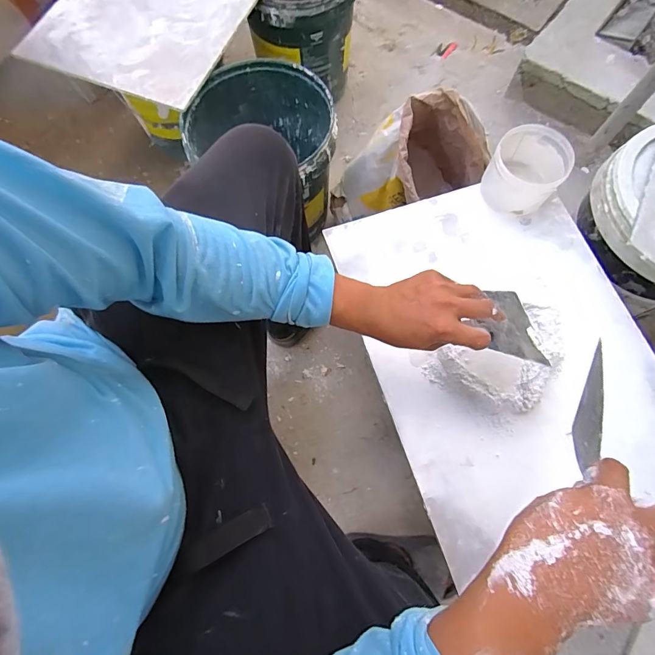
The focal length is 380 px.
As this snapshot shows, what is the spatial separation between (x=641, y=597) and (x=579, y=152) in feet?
4.110

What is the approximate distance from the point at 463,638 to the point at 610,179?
73.3 centimetres

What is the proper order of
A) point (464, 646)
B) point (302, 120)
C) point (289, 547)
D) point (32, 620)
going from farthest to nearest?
1. point (302, 120)
2. point (289, 547)
3. point (464, 646)
4. point (32, 620)

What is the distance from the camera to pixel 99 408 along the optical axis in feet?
1.014

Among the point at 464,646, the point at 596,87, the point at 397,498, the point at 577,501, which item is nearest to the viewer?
the point at 464,646

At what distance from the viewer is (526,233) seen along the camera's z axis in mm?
664

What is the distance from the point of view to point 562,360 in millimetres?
586

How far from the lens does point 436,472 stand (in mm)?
538

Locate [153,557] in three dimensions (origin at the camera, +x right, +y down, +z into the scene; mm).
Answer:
(-140, 184, 307)

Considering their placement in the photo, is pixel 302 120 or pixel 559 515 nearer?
pixel 559 515

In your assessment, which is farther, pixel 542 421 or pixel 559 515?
pixel 542 421

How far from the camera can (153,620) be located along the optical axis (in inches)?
13.39

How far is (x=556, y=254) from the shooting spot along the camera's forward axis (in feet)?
2.125

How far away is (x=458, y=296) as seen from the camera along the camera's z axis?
0.385 metres

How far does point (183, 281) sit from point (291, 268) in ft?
0.340

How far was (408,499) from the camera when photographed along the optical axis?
2.680 feet

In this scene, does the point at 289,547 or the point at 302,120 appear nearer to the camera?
the point at 289,547

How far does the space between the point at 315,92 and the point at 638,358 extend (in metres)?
0.781

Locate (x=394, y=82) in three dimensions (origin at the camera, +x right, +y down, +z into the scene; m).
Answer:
(0.219, -0.799, 1.252)

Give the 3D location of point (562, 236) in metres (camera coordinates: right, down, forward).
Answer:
(0.404, -0.156, 0.659)

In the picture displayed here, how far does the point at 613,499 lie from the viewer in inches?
10.45

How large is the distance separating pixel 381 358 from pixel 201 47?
2.451ft

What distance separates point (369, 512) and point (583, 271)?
1.995 feet
